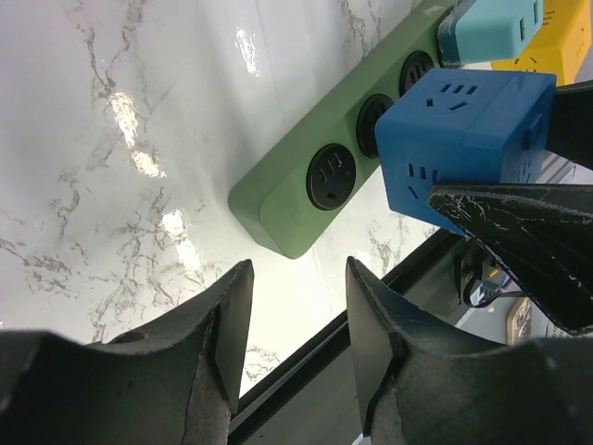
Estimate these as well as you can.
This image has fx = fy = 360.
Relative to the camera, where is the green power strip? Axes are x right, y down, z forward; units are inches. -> (-0.6, -0.5, 6.9)
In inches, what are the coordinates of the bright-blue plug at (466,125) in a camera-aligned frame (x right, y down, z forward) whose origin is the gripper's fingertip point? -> (2.7, -2.3, -0.1)
